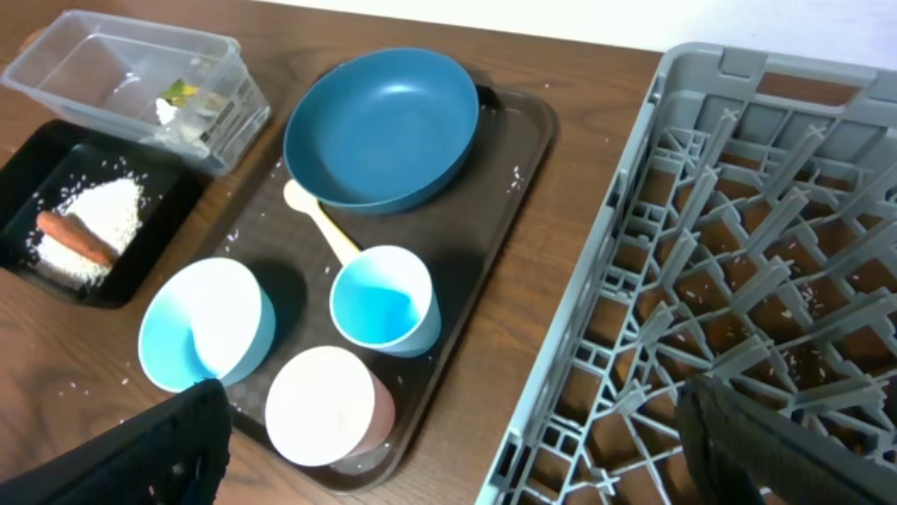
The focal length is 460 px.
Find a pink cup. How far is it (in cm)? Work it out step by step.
Pixel: (328, 407)
Edges: (308, 351), (344, 456)
Size in pixels = √((344 - 308)² + (456 - 351)²) = 111 px
True size ≈ 7.5 cm
Depth = focal length · true size / size in pixels = 460 · 7.5 / 111 = 31.1 cm
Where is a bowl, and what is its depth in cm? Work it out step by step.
Pixel: (206, 328)
Edges: (140, 332), (273, 314)
Size in pixels = √((273 - 140)² + (332 - 314)²) = 134 px
True size ≈ 12.3 cm
Depth = focal length · true size / size in pixels = 460 · 12.3 / 134 = 42.2 cm
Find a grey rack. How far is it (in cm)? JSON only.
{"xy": [733, 285], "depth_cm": 35.1}
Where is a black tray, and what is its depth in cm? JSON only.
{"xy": [453, 230], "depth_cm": 43.6}
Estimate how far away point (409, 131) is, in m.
0.49
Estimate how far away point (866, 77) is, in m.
0.31
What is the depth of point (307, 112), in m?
0.49
